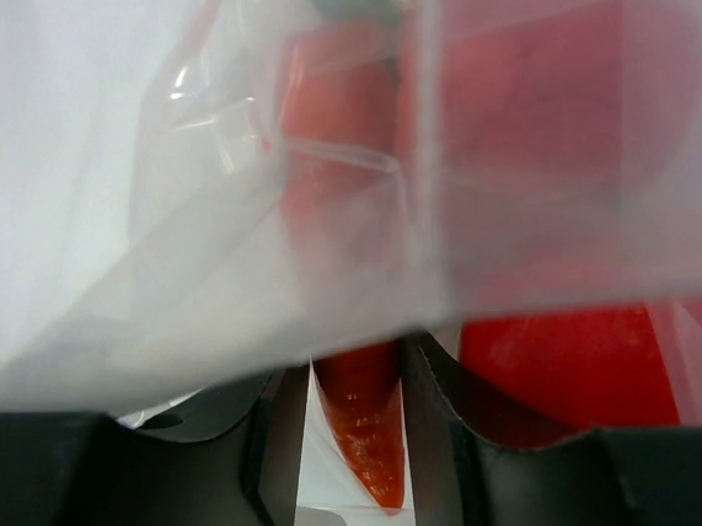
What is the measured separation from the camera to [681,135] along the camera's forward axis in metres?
0.14

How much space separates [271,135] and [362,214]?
1.72 inches

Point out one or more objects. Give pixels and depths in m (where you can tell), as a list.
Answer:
- red fruit [567, 368]
- carrot [364, 447]: 0.139 m

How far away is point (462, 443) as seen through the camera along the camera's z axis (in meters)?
0.07

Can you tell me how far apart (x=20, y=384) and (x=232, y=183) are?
14.1 cm

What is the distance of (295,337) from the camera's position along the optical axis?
0.415 feet

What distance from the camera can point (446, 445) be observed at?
7.4 centimetres

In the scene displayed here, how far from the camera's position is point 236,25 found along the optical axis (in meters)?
0.17

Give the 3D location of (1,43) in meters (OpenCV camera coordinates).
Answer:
(-0.145, -0.091, 0.199)

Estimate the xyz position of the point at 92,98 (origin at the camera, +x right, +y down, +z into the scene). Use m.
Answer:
(-0.102, -0.065, 0.190)

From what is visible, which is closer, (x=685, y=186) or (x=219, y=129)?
(x=685, y=186)

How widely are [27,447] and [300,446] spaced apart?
0.10 metres

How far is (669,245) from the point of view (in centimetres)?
14.5

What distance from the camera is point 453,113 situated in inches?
6.26

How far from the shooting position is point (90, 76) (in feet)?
0.62

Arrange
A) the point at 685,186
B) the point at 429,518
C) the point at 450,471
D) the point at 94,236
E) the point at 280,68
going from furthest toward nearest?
the point at 94,236 > the point at 280,68 > the point at 685,186 > the point at 429,518 > the point at 450,471

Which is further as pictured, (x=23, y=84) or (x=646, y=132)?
(x=23, y=84)

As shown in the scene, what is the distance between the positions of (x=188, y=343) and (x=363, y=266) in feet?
0.25
